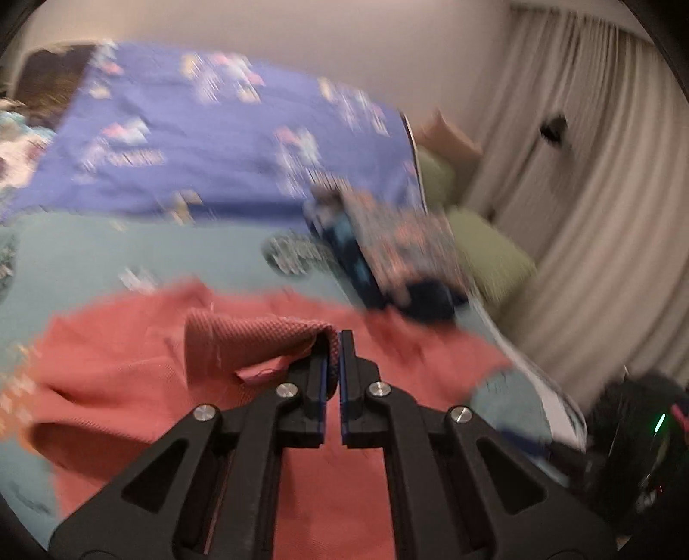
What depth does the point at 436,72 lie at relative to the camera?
1.132m

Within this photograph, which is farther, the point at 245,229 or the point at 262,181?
the point at 262,181

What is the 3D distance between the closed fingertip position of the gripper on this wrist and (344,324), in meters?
0.189

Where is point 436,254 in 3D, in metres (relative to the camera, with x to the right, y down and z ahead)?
(0.149, -0.025, 0.363)

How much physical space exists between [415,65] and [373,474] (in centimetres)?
164.6

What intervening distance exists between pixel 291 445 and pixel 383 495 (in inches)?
6.61

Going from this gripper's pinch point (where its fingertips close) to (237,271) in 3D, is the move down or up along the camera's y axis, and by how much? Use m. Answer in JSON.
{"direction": "up", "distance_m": 0.035}

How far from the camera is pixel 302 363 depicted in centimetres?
9.4

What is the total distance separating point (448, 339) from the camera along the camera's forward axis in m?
0.382

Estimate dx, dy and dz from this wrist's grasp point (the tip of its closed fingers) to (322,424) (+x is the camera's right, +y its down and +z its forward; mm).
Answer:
(-3, 9, -63)

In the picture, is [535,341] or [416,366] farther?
[535,341]

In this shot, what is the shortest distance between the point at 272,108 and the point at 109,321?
90.1 cm

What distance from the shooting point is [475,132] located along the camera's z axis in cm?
135.1

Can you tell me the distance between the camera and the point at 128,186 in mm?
454

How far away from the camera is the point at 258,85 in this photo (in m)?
0.806

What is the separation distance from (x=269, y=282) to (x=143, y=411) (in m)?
0.222

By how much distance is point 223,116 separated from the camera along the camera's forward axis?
715mm

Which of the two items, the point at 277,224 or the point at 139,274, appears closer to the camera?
the point at 139,274

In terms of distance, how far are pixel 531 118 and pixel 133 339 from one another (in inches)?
71.63

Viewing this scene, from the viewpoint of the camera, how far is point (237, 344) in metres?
0.098

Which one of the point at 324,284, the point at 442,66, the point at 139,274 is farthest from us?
the point at 442,66

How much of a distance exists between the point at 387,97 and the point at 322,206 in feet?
3.507

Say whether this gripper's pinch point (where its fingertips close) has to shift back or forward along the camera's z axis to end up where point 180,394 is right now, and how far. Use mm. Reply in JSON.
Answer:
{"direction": "forward", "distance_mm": 39}

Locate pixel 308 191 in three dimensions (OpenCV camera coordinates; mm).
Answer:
(-70, -237, 753)

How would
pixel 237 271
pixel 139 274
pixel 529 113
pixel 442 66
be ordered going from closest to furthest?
pixel 139 274
pixel 237 271
pixel 529 113
pixel 442 66

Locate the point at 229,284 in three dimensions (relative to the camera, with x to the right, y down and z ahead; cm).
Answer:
(-12.4, 1.5, 30.2)

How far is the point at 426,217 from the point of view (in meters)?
0.487
